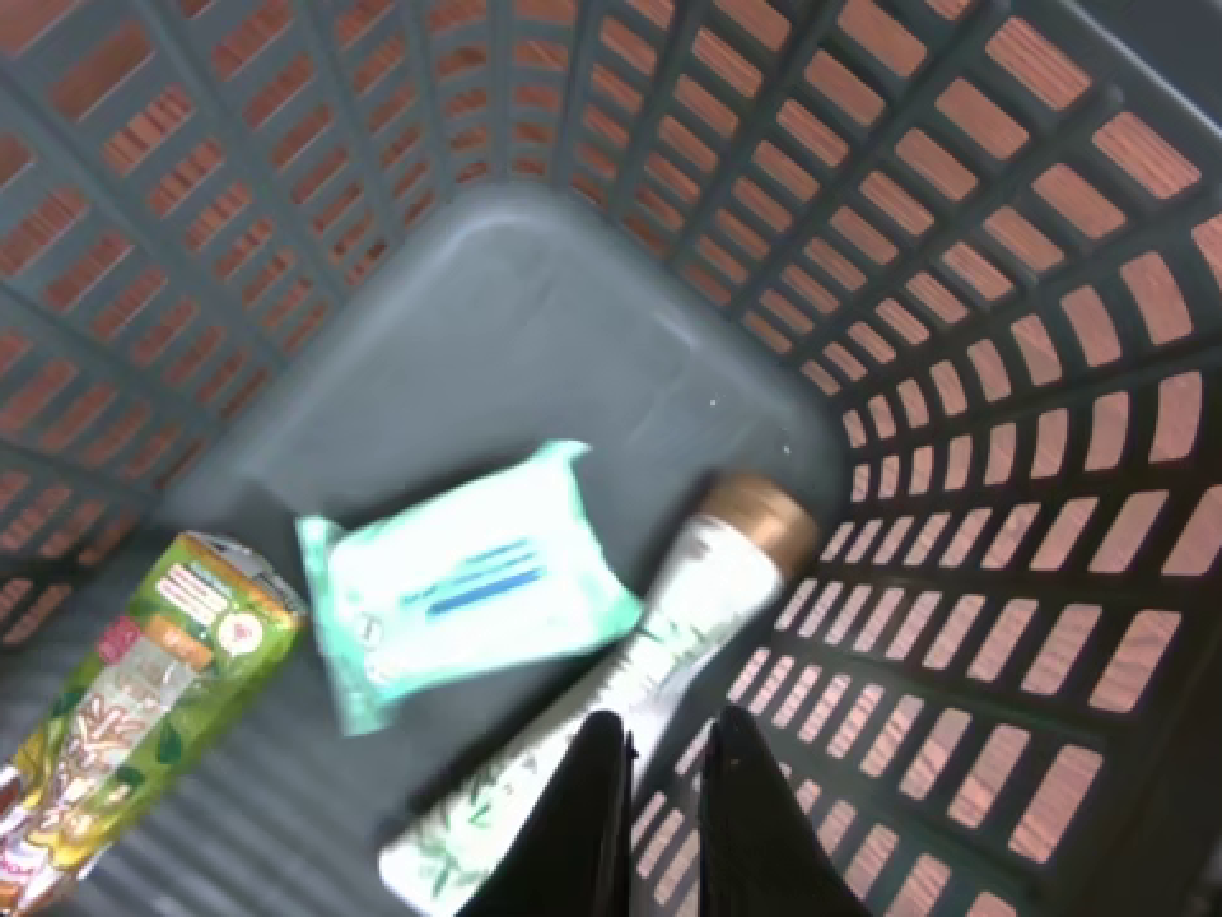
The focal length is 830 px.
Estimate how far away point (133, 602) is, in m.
0.288
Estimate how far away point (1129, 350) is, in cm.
22.5
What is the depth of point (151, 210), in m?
0.232
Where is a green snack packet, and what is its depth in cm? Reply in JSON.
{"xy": [464, 589], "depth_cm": 33.8}
